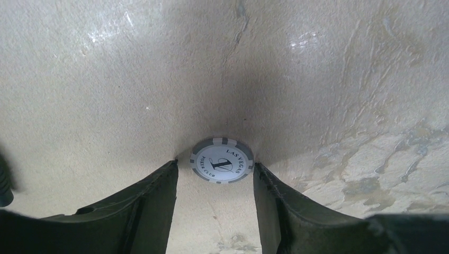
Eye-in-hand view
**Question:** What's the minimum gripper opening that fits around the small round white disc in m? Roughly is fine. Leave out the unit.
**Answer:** 0.04

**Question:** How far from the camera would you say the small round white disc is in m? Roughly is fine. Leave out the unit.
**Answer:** 0.14

